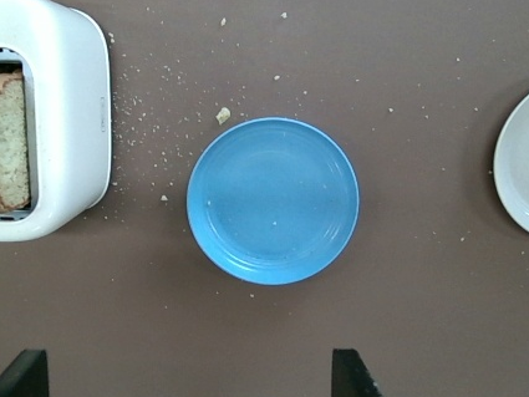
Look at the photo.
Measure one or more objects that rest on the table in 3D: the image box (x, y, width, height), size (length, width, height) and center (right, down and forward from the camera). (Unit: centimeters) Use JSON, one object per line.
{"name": "blue plate", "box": [187, 118, 173, 167], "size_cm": [19.3, 19.0, 1.9], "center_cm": [0.8, 0.4, 57.2]}

